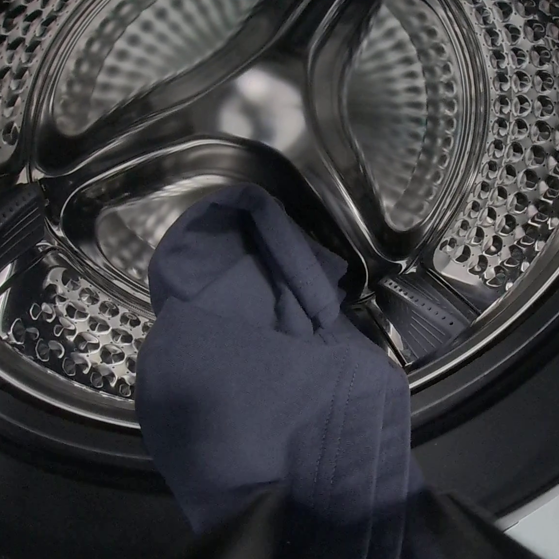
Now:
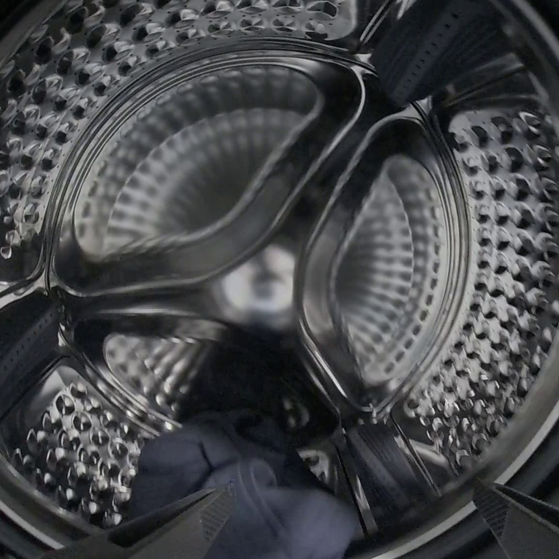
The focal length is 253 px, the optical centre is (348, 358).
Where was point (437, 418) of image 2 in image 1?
[473, 253]
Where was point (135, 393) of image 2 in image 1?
[132, 269]
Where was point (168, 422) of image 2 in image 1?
hidden
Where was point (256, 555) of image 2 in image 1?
[293, 345]
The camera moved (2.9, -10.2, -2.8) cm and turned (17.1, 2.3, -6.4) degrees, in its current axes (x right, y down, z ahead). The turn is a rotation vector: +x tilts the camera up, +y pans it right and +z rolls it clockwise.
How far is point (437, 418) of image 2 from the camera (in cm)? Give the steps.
Same point in image 1: (473, 253)
Lens distortion: too large to triangulate
Depth by eye ≈ 32.0 cm
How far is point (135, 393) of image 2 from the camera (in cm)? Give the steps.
Same point in image 1: (132, 269)
Lens distortion: too large to triangulate
Depth by eye ≈ 25.8 cm
